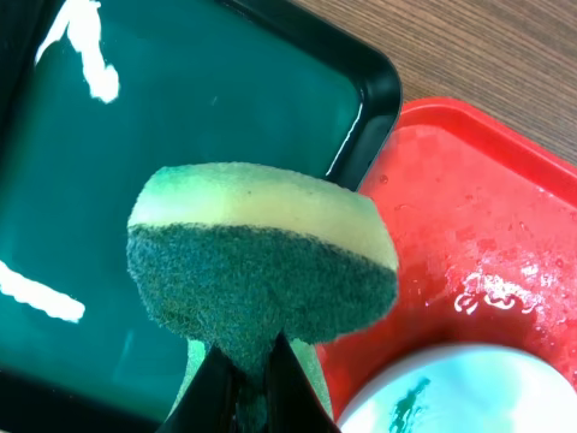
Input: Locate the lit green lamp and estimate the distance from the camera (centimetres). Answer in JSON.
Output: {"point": null, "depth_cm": null}
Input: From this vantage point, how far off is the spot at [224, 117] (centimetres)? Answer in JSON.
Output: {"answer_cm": 21.7}
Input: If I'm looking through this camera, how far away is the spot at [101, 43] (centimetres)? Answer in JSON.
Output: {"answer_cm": 19.7}
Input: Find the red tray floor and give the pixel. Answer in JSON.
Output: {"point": [493, 277]}
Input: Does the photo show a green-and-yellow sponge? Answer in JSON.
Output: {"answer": true}
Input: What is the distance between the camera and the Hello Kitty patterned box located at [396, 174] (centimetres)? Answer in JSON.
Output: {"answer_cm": null}
